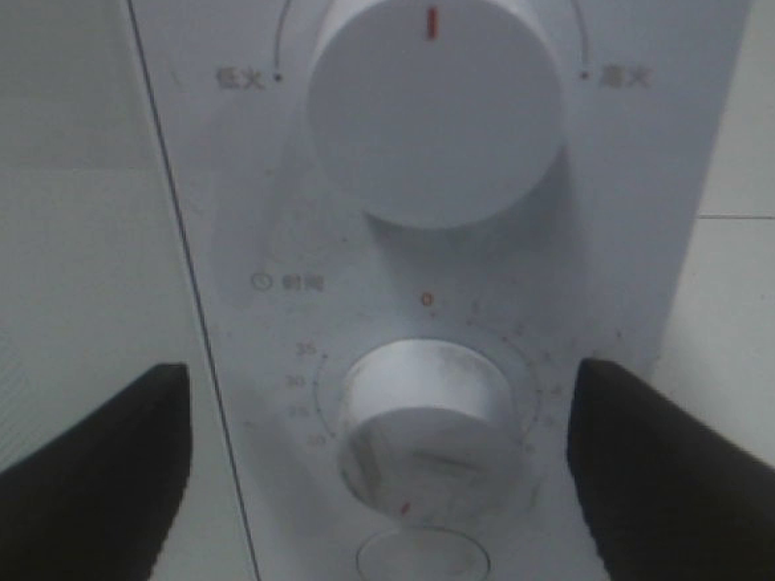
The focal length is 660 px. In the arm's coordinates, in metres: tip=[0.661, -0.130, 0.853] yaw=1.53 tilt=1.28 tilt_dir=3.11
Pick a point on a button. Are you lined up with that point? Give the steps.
Button: at (423, 561)
Spot straight below the gripper: (380, 445)
Gap right in the picture ≈ 0.013 m
Gap up in the picture ≈ 0.013 m (as if seen from straight overhead; perspective puts the point's pixel below the landing spot)
Picture right, in the arm's axes = (cos(yaw), sin(yaw)) = (cos(1.53), sin(1.53)) = (0.041, 0.999)
Picture up, in the arm's axes = (-sin(yaw), cos(yaw)) = (-0.999, 0.041)
Move = gap right × picture right + gap up × picture up = 0.013 × (0.041, 0.999) + 0.013 × (-0.999, 0.041) = (-0.012, 0.014) m
Goal = tip + move = (0.661, -0.130) + (-0.012, 0.014) = (0.649, -0.116) m
Distance to move = √((-0.012)² + 0.014²) = 0.018 m
Lined up (within 0.02 m)? 0.018 < 0.02, so yes
